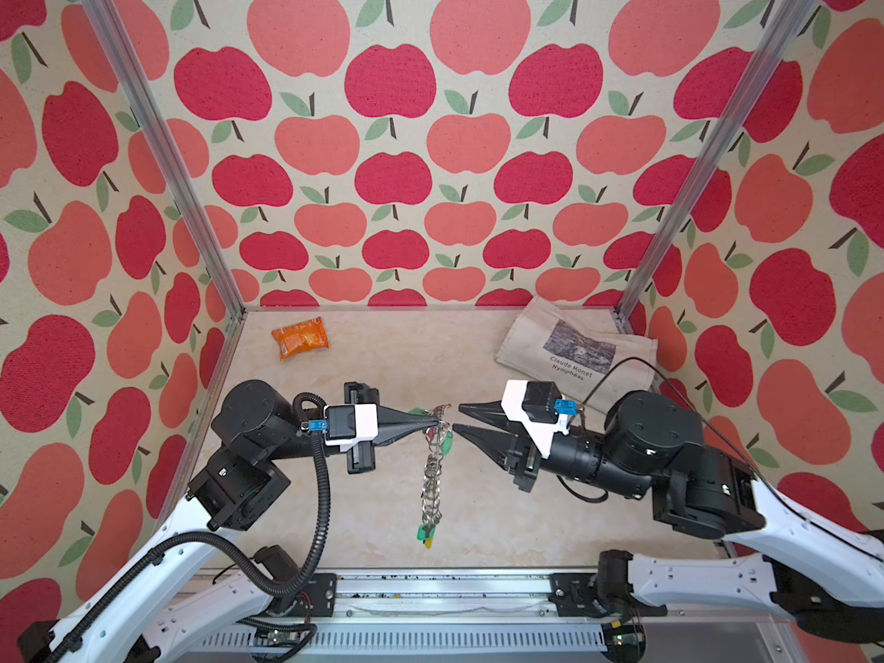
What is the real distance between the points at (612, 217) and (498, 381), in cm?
51.9
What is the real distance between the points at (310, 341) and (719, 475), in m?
0.932
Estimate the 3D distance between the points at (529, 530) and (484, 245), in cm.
72.0
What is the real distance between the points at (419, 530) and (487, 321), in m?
0.812
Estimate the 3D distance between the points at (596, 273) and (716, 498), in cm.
91.9
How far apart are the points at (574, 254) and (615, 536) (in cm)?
71.7
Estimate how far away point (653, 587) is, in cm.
60.1
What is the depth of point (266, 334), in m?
1.188
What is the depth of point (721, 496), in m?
0.378
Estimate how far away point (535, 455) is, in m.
0.415
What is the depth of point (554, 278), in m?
1.202
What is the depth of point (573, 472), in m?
0.419
